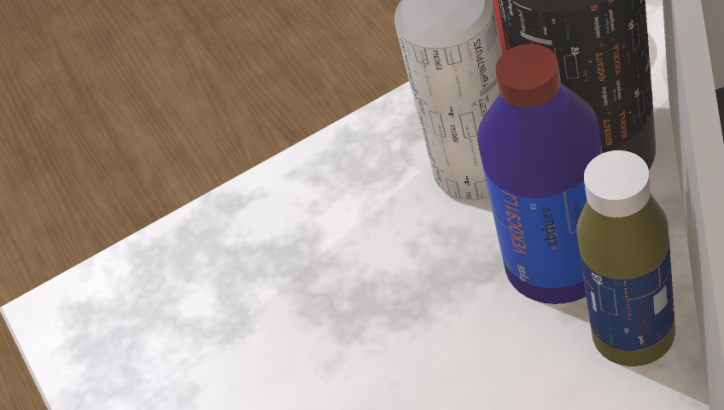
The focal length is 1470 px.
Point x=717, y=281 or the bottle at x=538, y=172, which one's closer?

point x=717, y=281

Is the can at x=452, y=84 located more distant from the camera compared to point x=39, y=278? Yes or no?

no

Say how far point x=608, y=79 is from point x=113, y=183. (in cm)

133.0

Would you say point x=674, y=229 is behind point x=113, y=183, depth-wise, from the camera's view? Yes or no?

no

